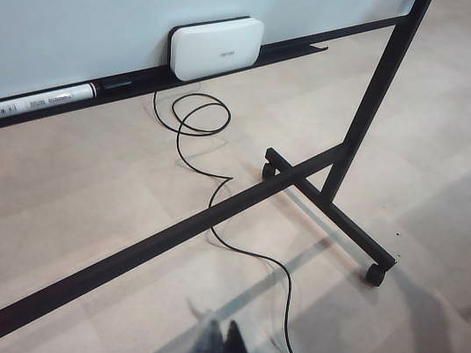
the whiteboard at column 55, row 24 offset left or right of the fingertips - left by 7.2 inches
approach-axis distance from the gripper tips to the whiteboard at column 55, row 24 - 12.8 inches
